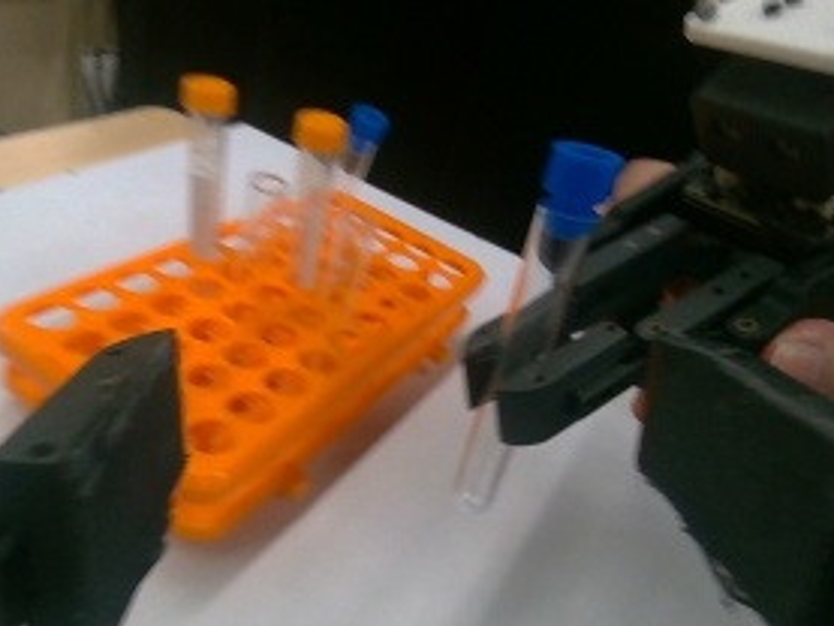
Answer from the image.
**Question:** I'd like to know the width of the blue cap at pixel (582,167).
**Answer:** Somewhere near 0.6 in.

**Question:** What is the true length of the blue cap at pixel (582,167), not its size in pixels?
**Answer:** Approximately 0.9 in.

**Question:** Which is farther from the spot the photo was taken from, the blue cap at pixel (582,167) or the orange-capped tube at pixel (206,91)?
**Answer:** The orange-capped tube is the farther one.

